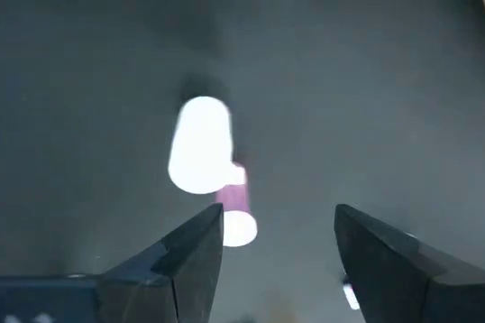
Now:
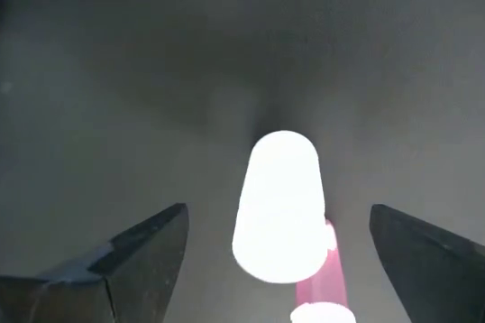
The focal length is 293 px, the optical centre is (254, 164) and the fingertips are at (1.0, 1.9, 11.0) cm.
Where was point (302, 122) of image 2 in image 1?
[217, 89]
